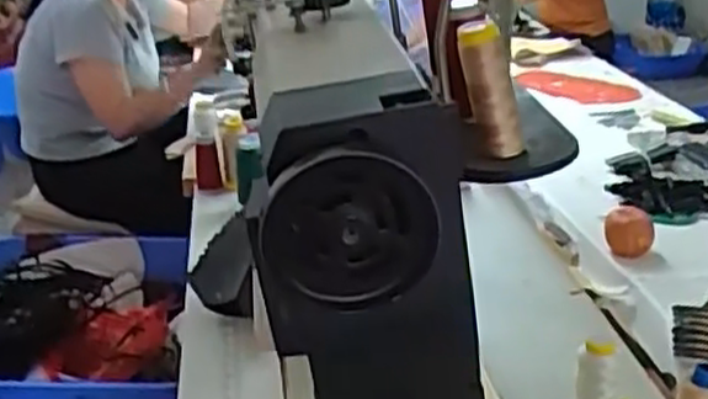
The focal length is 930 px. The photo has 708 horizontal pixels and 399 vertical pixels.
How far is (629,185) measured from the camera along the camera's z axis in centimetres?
186.5

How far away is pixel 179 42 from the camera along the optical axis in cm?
254.4

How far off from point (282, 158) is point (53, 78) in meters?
1.63

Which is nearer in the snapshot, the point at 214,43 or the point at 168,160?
the point at 168,160

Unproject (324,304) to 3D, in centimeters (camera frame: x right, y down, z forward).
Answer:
(-1.9, 7.1, 63.2)

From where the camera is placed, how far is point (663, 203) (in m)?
1.81

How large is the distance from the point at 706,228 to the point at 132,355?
1089 millimetres

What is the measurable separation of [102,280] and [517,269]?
855mm

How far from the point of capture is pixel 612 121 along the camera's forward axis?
2.54 meters

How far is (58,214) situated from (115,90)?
53.5 cm

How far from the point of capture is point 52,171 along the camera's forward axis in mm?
2216

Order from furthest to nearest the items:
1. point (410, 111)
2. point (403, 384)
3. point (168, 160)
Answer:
point (168, 160)
point (403, 384)
point (410, 111)

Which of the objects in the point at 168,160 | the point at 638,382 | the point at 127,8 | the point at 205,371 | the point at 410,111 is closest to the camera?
the point at 410,111

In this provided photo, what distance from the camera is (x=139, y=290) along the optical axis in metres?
1.79

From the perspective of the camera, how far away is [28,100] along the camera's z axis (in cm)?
217.6

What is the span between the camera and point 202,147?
1.73m

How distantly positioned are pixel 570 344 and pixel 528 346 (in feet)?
0.20

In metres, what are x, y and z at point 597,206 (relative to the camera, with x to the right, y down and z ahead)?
(0.528, 0.014, 1.964)

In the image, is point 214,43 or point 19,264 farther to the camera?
point 214,43

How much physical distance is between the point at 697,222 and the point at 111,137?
1.25 meters

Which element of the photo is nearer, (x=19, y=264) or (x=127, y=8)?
(x=19, y=264)

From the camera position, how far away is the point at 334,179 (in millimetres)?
607

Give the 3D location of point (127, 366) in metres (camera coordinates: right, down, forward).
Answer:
(-0.374, 0.281, 1.628)
